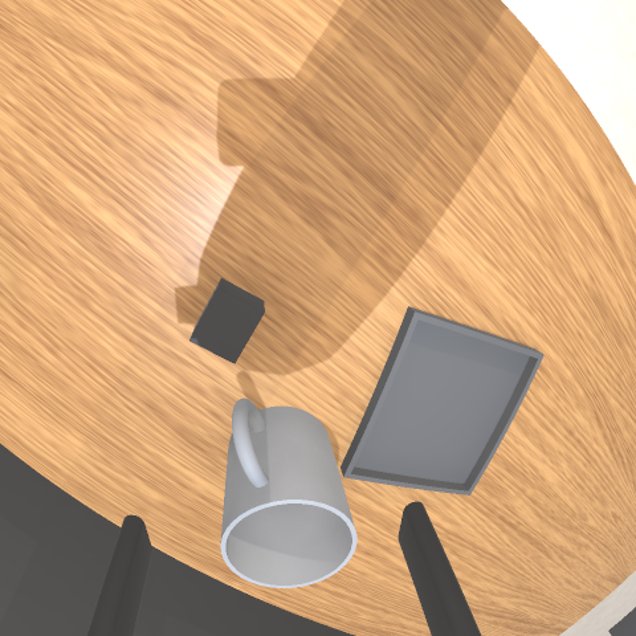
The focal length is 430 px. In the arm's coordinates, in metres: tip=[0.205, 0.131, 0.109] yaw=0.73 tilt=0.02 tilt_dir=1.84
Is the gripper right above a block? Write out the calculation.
Block: at (228, 321)
Spot straight below the gripper: (261, 312)
Error right in the picture ≈ -0.021 m
Error up in the picture ≈ 0.004 m
Picture right, in the arm's axes = (cos(yaw), sin(yaw)) = (cos(0.73), sin(0.73)) = (0.745, 0.667)
Picture up, in the arm's axes = (-sin(yaw), cos(yaw)) = (-0.667, 0.745)
Move = error right * picture right + error up * picture up = -0.021 * (0.745, 0.667) + 0.004 * (-0.667, 0.745) = (-0.018, -0.011) m
New position = tip + move = (0.205, 0.131) + (-0.018, -0.011) = (0.187, 0.120) m
Distance to move = sqrt((-0.018)^2 + (-0.011)^2) = 0.021 m
Lined up (within 0.02 m)? 0.021 >= 0.02, so no
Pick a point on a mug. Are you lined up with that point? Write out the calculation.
Mug: at (288, 477)
Spot straight below the gripper: (261, 312)
Error right in the picture ≈ 0.010 m
Error up in the picture ≈ -0.076 m
Picture right, in the arm's axes = (cos(yaw), sin(yaw)) = (cos(0.73), sin(0.73)) = (0.745, 0.667)
Picture up, in the arm's axes = (-sin(yaw), cos(yaw)) = (-0.667, 0.745)
Move = error right * picture right + error up * picture up = 0.010 * (0.745, 0.667) + (-0.076) * (-0.667, 0.745) = (0.058, -0.050) m
New position = tip + move = (0.205, 0.131) + (0.058, -0.050) = (0.263, 0.081) m
Distance to move = sqrt(0.058^2 + (-0.050)^2) = 0.077 m
Lined up (within 0.02 m)? 0.077 >= 0.02, so no
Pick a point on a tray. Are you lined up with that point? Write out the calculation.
Tray: at (440, 406)
Spot straight below the gripper: (261, 312)
Error right in the picture ≈ 0.143 m
Error up in the picture ≈ -0.086 m
Picture right, in the arm's axes = (cos(yaw), sin(yaw)) = (cos(0.73), sin(0.73)) = (0.745, 0.667)
Picture up, in the arm's axes = (-sin(yaw), cos(yaw)) = (-0.667, 0.745)
Move = error right * picture right + error up * picture up = 0.143 * (0.745, 0.667) + (-0.086) * (-0.667, 0.745) = (0.164, 0.031) m
New position = tip + move = (0.205, 0.131) + (0.164, 0.031) = (0.369, 0.162) m
Distance to move = sqrt(0.164^2 + 0.031^2) = 0.167 m
Lined up (within 0.02 m)? 0.167 >= 0.02, so no
